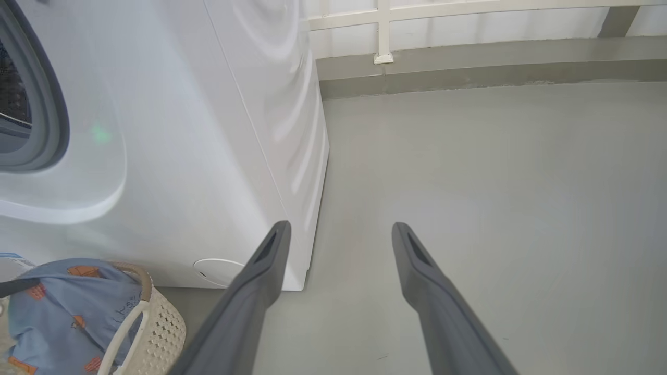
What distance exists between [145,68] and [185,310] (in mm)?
424

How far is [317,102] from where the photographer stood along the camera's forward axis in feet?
1.842

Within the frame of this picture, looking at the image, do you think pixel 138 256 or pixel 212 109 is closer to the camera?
pixel 212 109

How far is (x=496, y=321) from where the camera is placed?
36.2cm

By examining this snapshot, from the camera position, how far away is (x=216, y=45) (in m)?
0.197

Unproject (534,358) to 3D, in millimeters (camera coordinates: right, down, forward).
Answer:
(265, 227, 323)

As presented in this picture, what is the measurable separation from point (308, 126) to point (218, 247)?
26.9cm

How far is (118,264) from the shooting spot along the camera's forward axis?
0.364 metres

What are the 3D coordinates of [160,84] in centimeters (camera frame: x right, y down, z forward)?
(-12.4, -7.2, 17.7)

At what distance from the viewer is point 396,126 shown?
75.8cm

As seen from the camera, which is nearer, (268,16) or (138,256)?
(268,16)

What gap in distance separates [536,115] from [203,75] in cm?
84.4

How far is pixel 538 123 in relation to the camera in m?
0.672

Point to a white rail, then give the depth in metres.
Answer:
(383,31), 0.848 metres

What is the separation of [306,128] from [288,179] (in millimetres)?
147

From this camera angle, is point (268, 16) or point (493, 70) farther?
point (493, 70)

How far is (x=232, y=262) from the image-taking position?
0.357 metres

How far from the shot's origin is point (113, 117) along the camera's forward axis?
220 millimetres
